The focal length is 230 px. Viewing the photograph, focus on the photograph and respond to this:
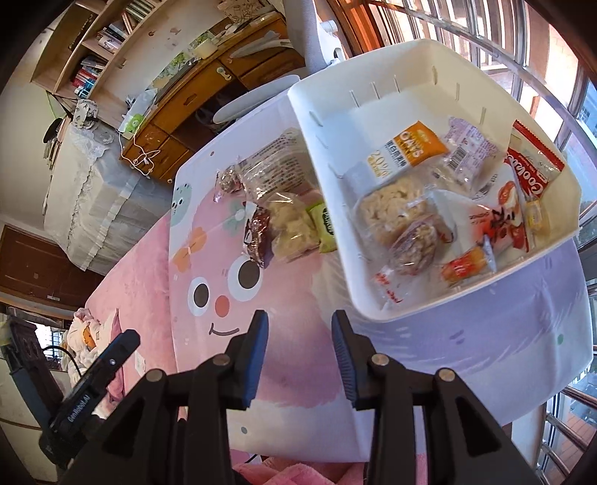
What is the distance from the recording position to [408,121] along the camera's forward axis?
0.26 metres

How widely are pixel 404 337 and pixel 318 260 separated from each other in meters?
0.13

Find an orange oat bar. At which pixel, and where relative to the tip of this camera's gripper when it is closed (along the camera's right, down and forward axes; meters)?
[418,144], offset (0.124, -0.155, 0.066)

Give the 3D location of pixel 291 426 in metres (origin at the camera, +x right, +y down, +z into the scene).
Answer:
(-0.011, 0.220, 0.238)

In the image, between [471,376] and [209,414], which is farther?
[471,376]

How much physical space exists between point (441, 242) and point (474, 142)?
12.0 cm

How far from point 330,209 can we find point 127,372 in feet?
3.77

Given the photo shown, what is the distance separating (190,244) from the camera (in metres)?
0.42

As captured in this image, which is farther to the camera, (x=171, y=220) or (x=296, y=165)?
(x=171, y=220)

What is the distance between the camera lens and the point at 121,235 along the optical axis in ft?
4.61

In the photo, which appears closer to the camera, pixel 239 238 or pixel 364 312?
pixel 364 312

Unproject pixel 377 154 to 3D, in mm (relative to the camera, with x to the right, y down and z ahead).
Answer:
(89, -117, 231)

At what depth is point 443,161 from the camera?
188mm

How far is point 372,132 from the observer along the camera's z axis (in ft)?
0.91

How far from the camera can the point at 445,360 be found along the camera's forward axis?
0.18 metres

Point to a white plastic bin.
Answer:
(325, 123)

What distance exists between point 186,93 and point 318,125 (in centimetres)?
95.0

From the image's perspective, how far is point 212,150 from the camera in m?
0.47

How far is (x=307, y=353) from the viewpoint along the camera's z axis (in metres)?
0.25

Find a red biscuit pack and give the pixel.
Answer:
[534, 168]
